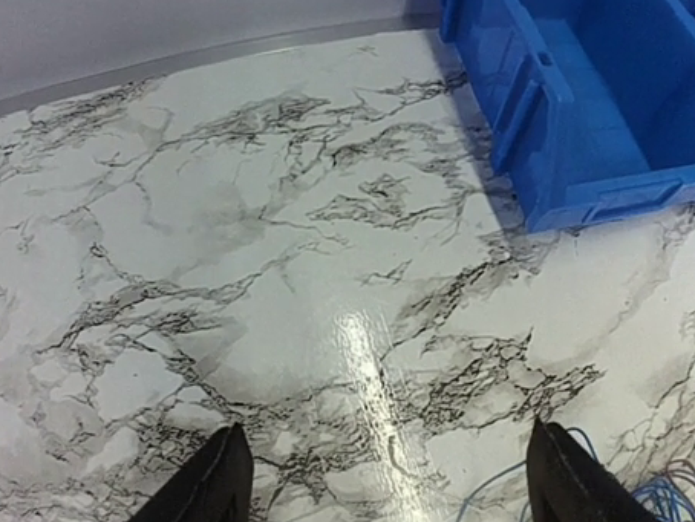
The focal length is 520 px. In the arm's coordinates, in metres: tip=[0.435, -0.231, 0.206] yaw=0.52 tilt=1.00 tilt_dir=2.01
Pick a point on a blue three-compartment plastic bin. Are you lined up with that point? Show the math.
Blue three-compartment plastic bin: pixel (652, 71)
Going straight down, the gripper lands at: (352, 470)
Error right in the image ~ 0.227 m
Error up in the image ~ 0.262 m
Image right, in the arm's axes = (cos(yaw), sin(yaw)) = (cos(0.52), sin(0.52)) = (0.868, 0.497)
Image up, in the arm's axes = (-sin(yaw), cos(yaw)) = (-0.497, 0.868)
Move = error right * image right + error up * image up = 0.227 * (0.868, 0.497) + 0.262 * (-0.497, 0.868) = (0.067, 0.340) m
New position = tip + move = (0.435, -0.231) + (0.067, 0.340) = (0.502, 0.109) m
Length of the move = sqrt(0.067**2 + 0.340**2) = 0.347 m
Lined up (within 0.02 m)? 0.347 >= 0.02, so no
